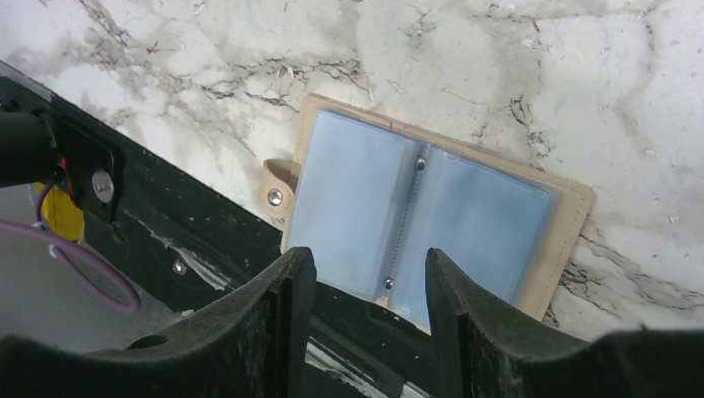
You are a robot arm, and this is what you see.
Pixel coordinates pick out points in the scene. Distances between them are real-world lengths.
Point (211, 108) and point (582, 14) are 22.7 cm apart.
Comparing point (378, 330) with point (545, 252), the nearer to the camera is point (545, 252).
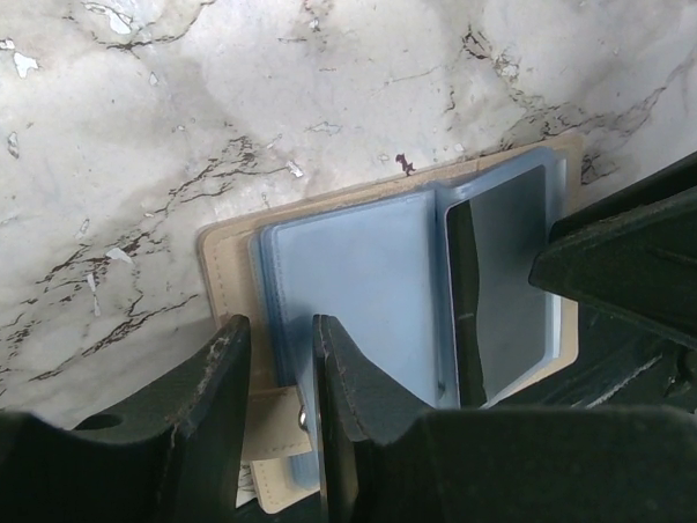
Point (695, 293) and point (657, 15) are 13.0 cm apart.
Comparing point (657, 15) with point (469, 119), the nearer to the camera is point (469, 119).
